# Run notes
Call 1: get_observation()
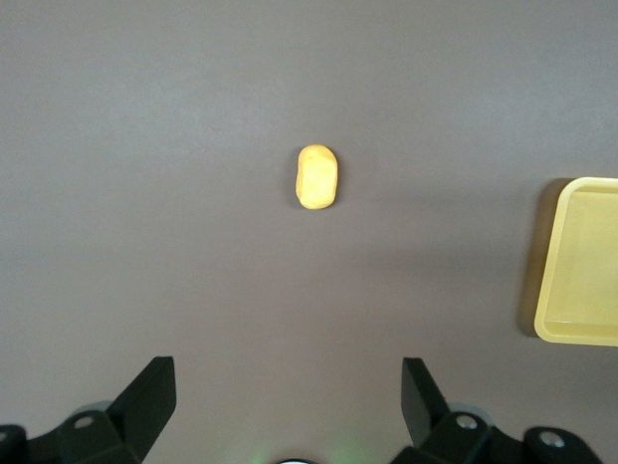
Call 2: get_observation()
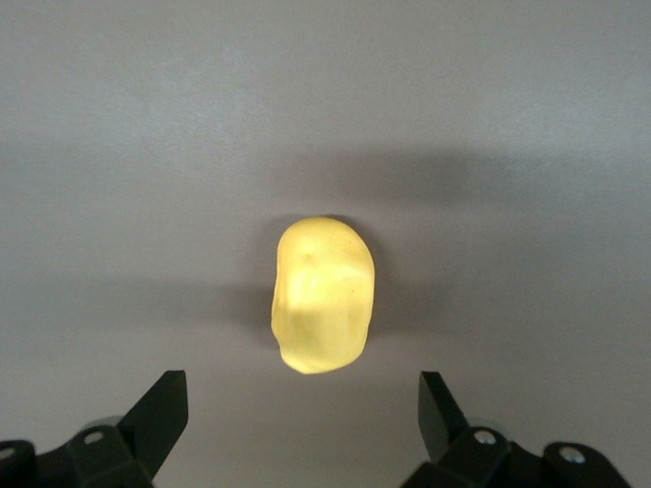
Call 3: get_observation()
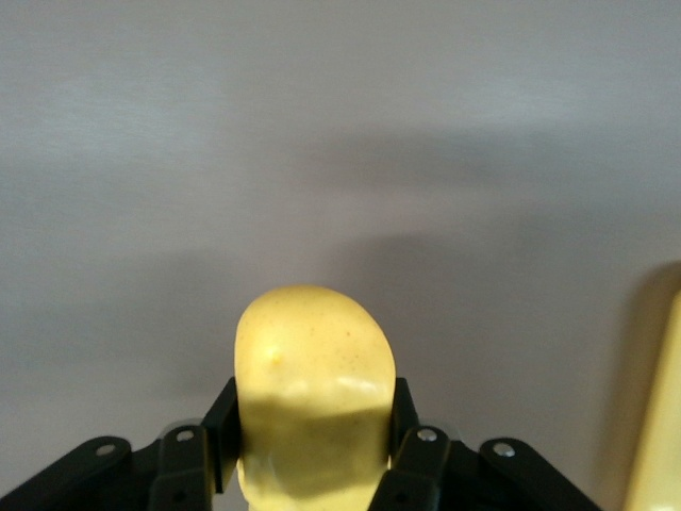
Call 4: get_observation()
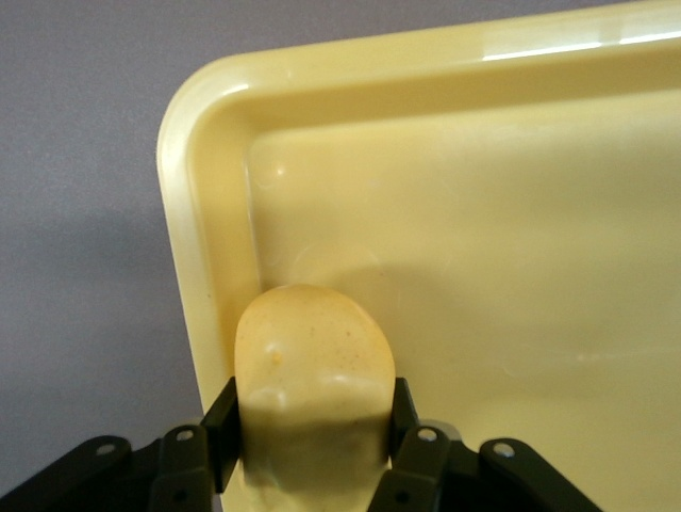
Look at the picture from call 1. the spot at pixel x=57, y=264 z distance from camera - 64.3 cm
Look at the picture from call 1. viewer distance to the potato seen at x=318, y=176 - 53.8 cm
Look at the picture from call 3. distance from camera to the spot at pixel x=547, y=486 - 9.3 cm
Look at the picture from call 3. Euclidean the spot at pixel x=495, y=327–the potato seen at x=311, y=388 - 18.4 cm
